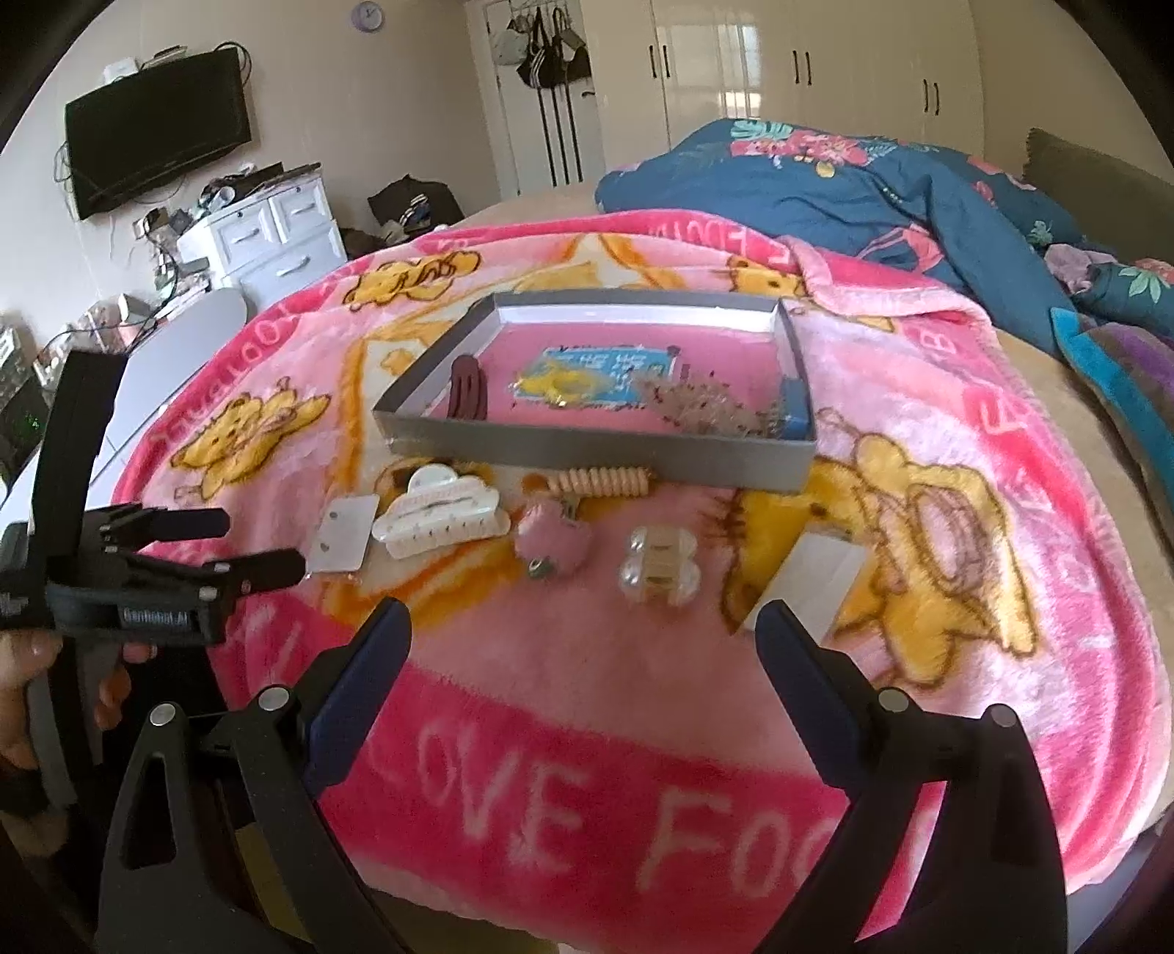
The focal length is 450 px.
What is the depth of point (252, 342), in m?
0.510
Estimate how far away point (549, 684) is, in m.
0.185
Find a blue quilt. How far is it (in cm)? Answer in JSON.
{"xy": [880, 183], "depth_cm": 42.2}
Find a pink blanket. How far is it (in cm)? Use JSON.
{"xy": [587, 770], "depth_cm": 15.6}
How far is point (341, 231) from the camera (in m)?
1.509
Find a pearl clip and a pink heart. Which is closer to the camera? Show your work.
Pearl clip: at (660, 576), depth ≈ 19.3 cm
Pink heart: at (554, 543), depth ≈ 21.8 cm
Compare the depths: 19.3 < 21.8
Closer: pearl clip
